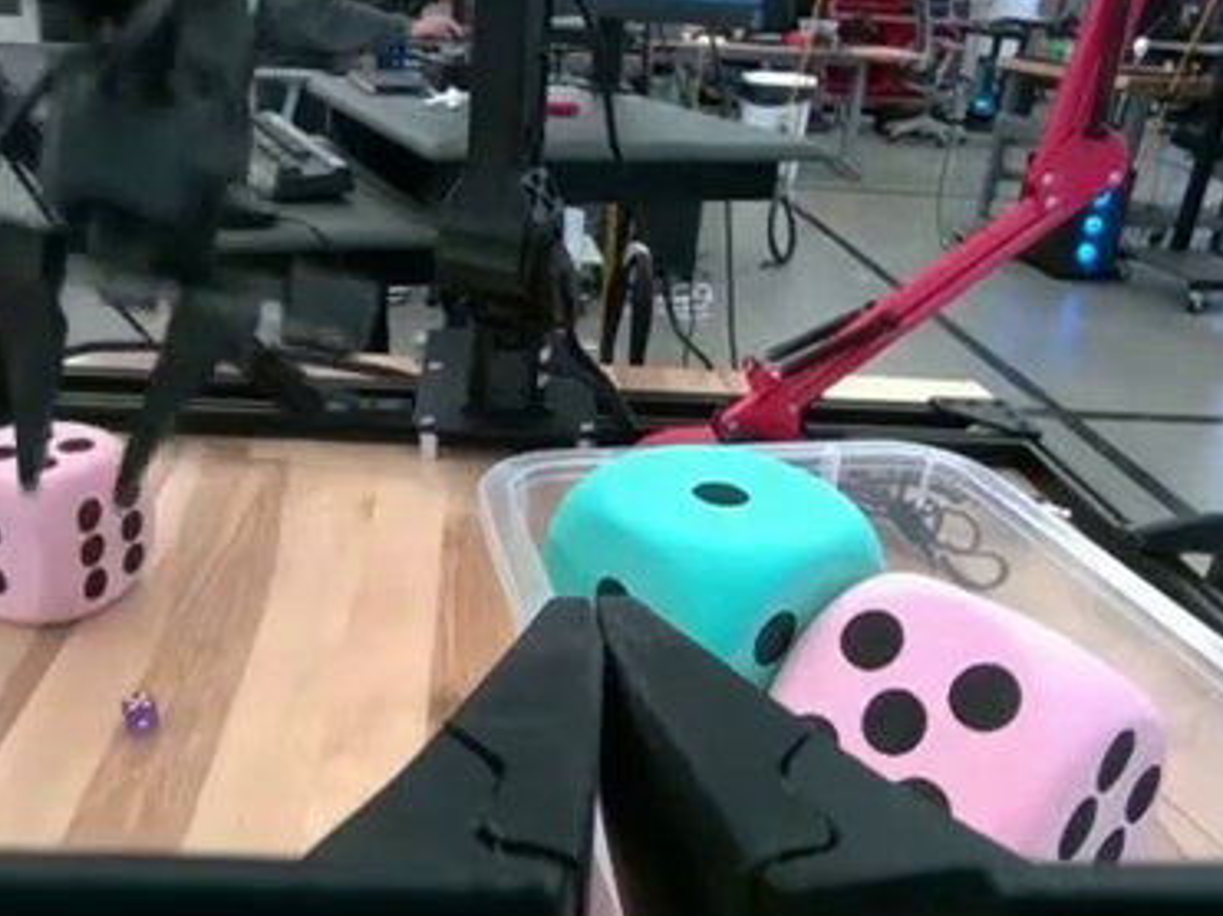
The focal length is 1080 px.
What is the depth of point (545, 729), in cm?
7.4
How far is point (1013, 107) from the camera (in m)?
5.153
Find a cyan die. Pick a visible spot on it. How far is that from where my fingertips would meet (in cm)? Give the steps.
Where the fingertips would meet: pixel (597, 637), depth ≈ 10.9 cm
Cyan die: pixel (707, 532), depth ≈ 30.6 cm
Forward = object depth − fingertip depth = 30.6 − 10.9 = 19.7 cm
Right of the fingertips ≈ 5.0 cm
Down from the fingertips ≈ 0.4 cm
Straight-line distance = √(forward² + right² + down²) = √(19.7² + 5.0² + 0.4²) = 20.3 cm
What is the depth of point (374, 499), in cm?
67.1
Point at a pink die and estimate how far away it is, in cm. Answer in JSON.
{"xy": [957, 693], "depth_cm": 26.5}
